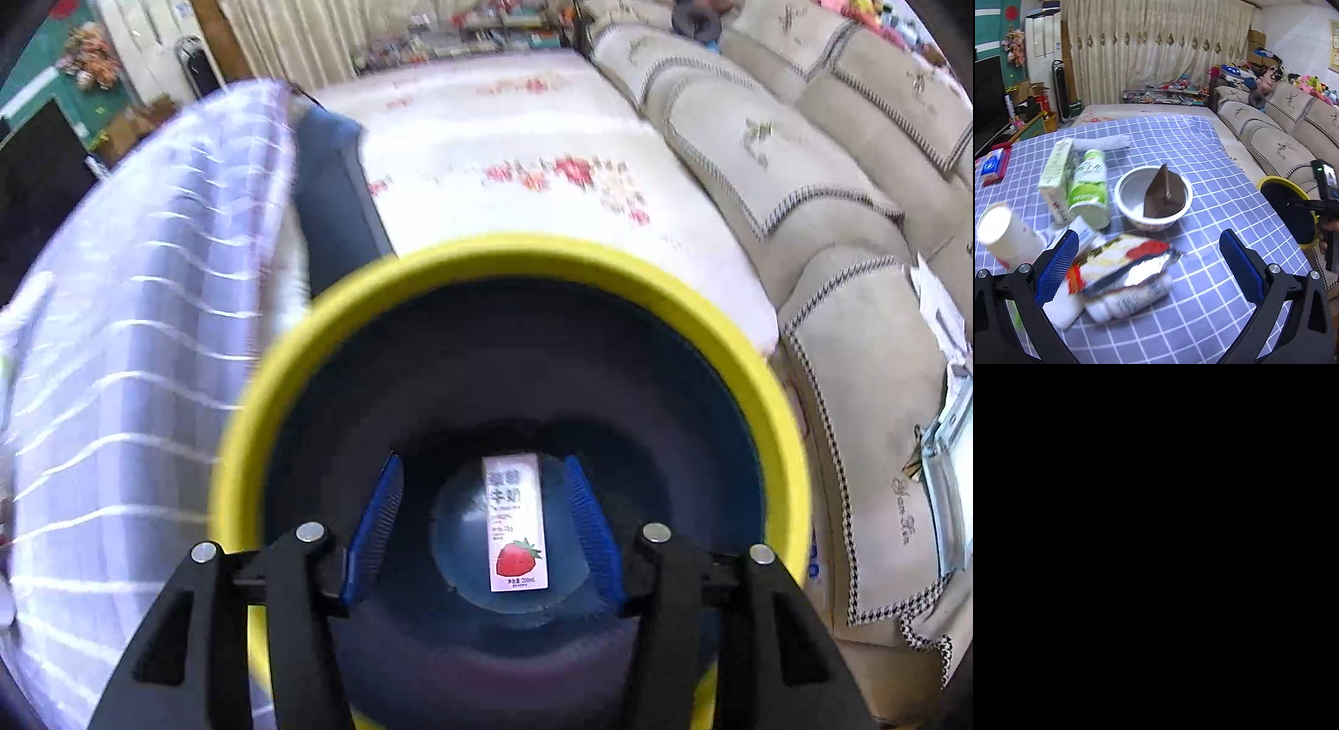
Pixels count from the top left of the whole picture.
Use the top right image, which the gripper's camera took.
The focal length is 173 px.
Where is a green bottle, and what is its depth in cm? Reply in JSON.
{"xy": [1090, 190], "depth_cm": 19.9}
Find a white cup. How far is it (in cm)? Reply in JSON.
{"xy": [1005, 235], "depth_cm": 11.8}
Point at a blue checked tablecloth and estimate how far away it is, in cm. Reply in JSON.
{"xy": [1204, 157], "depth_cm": 35.5}
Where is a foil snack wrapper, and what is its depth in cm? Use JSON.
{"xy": [1120, 263], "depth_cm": 13.7}
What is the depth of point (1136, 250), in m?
0.150
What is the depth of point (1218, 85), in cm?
194.0
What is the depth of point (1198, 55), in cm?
206.0
